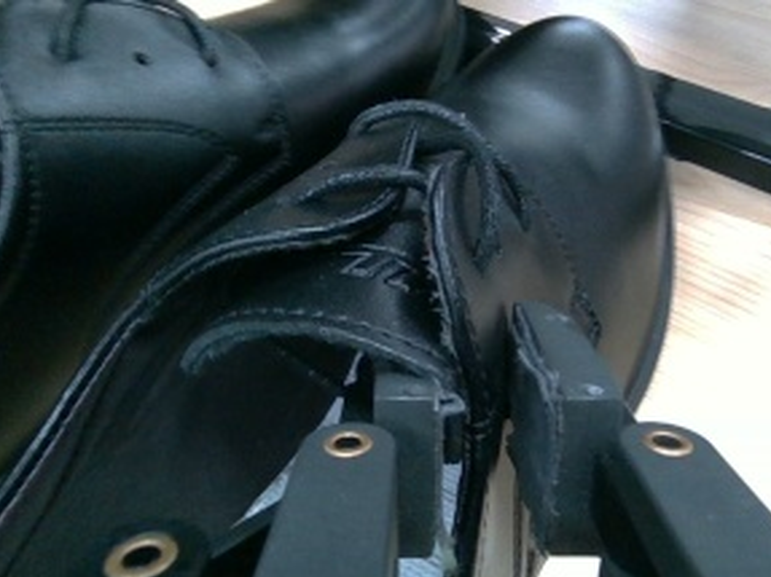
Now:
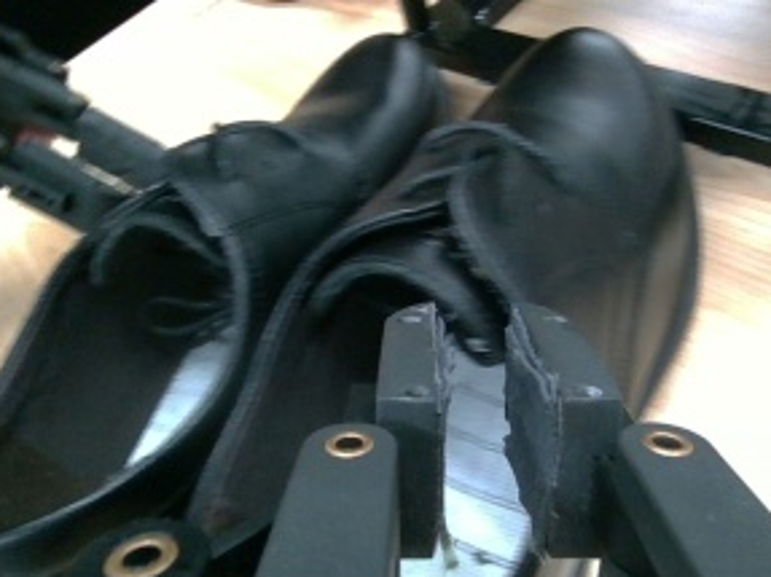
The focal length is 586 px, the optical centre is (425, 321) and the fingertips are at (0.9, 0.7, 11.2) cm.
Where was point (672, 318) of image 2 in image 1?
[649, 348]
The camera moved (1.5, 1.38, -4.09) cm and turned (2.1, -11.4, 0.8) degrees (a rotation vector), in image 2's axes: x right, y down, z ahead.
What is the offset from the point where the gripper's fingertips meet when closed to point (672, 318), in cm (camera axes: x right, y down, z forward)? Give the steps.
Same point in image 1: (649, 348)
Lens distortion: small
Without the rotation = (649, 348) rotated by (-2.1, 11.4, -0.8) degrees = (797, 369)
Shift in x = 797 - 672 = 125 px
Pixels from centre = 797 - 425 = 372 px
Depth = (focal length × move right - pixels from centre × move ahead) / shift = (586 × 1.5 - 372 × (-4.09)) / 125 = (879 - (-1521.48)) / 125 = 2400.48 / 125 = 19.2 cm
Right of the camera = (x - centre x) × depth / focal length = (672 - 425) × 19.2 / 586 = 8.1 cm
Down from the camera = (y - centre y) × depth / focal length = (318 - 321) × 19.2 / 586 = -0.1 cm
From the fingertips = (right, down, depth) - fingertips = (8.1, -0.1, 19.2) - (0.9, 0.7, 11.2) = (7.2, -0.8, 8.0) cm
Between the fingers? no
